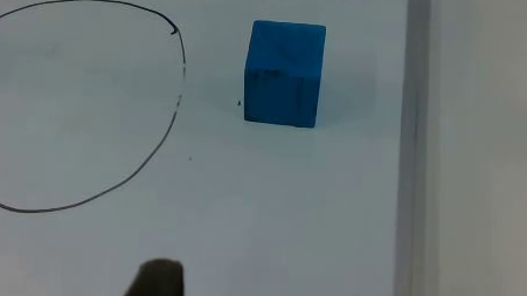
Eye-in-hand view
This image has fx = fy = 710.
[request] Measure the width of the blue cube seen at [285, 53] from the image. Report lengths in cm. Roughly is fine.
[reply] 5 cm
